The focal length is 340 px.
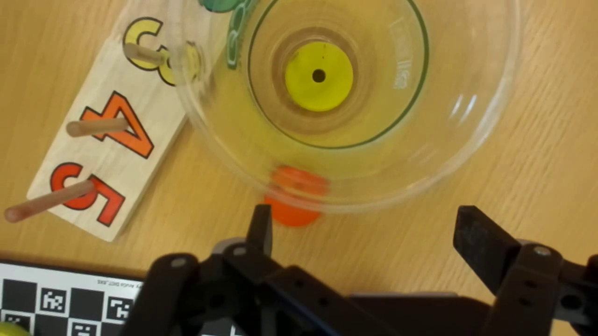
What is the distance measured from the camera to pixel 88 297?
0.686 ft

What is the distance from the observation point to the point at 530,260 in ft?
0.36

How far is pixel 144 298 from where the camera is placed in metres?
0.09

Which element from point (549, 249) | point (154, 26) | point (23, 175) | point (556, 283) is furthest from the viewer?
point (23, 175)

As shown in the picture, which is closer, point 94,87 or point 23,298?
point 94,87

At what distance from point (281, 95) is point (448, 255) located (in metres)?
0.15

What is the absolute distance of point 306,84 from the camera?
0.19 m

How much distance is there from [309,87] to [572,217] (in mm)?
188

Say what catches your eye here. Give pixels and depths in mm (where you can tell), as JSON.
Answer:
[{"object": "flat yellow disc", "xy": [319, 93], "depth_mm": 188}, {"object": "smooth clear cup", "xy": [460, 74]}]

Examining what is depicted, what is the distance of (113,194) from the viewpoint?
7.62 inches

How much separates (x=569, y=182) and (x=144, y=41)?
0.26 meters

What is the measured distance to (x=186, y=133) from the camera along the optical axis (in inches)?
7.83

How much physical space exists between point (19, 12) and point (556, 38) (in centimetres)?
29.6

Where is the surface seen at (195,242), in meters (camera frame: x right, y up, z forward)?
(-0.065, -0.045, 0.213)

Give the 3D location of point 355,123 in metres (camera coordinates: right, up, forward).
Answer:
(0.032, 0.027, 0.202)

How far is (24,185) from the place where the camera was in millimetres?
202

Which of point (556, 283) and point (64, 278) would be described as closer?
point (556, 283)

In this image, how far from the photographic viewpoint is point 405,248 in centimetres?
21.9
